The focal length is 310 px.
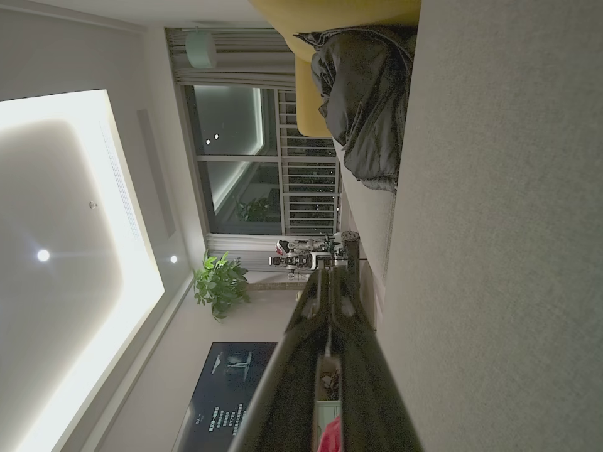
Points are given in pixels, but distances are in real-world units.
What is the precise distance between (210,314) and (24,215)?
2.11 meters

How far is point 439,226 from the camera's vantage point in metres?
0.27

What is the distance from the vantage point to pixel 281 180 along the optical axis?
4.15 metres

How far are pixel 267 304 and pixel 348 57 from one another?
11.511 ft

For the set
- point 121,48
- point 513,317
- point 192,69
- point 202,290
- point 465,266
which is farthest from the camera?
point 202,290

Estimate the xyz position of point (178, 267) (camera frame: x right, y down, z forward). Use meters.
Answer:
(-1.565, 0.532, 4.152)

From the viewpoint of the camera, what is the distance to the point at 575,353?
136 millimetres

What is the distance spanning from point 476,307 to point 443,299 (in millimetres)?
49

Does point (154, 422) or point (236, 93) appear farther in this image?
point (236, 93)

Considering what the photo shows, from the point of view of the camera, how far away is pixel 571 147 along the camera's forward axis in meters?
0.13

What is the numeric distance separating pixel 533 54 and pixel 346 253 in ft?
9.86

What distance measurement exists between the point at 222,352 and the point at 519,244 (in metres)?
3.39

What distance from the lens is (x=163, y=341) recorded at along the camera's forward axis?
3531 millimetres

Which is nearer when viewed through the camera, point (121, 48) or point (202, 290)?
point (121, 48)

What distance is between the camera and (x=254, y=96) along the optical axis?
371.5 centimetres

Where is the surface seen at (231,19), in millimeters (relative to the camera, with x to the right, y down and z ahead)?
(-614, -1818, 2781)

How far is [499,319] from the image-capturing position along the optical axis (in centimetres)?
18.9

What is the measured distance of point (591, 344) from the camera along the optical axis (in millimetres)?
128

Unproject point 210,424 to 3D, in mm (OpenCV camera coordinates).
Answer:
(-728, 1600, 2566)

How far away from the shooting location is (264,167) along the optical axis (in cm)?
412.7

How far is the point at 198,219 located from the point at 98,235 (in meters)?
1.37

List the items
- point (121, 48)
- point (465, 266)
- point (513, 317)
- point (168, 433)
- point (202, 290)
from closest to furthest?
point (513, 317) < point (465, 266) < point (168, 433) < point (121, 48) < point (202, 290)
